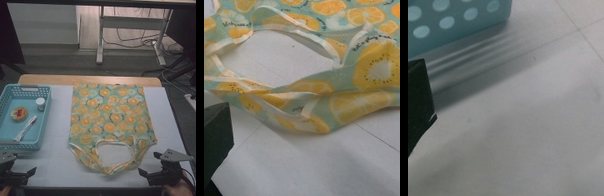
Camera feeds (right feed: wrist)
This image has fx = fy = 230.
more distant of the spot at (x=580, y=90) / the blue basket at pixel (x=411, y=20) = spot at (x=580, y=90)
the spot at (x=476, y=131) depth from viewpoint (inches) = 5.4
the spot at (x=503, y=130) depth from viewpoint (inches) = 5.4
